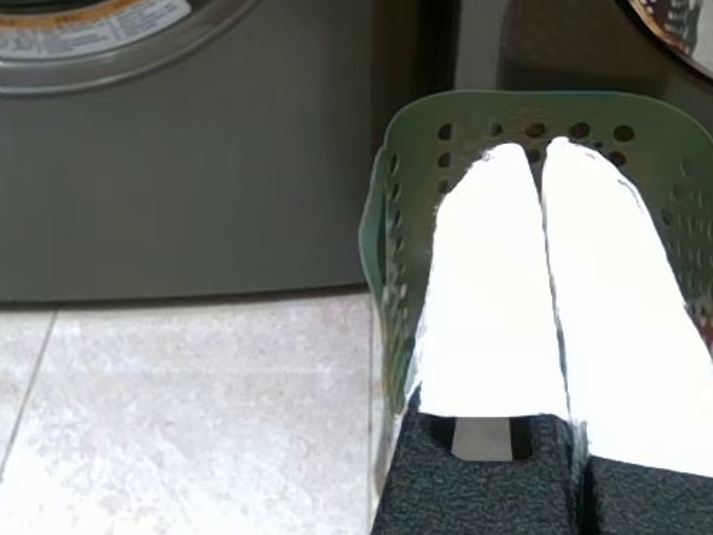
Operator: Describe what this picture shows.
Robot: A gripper with two white fingers reaches over a green plastic basket on a tiled floor, in front of dark grey appliances with round doors.
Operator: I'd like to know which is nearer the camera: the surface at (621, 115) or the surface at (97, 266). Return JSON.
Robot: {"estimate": "surface at (621, 115)"}
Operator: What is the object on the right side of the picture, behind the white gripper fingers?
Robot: It is a green plastic basket with holes in its sides.
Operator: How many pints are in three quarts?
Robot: There are six pints in three quarts.
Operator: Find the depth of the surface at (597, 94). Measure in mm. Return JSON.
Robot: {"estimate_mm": 783}
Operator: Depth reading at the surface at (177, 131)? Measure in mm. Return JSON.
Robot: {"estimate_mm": 860}
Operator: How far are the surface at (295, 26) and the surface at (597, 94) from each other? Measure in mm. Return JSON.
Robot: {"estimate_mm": 268}
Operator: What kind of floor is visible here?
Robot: The floor is covered in light-coloured tiles.
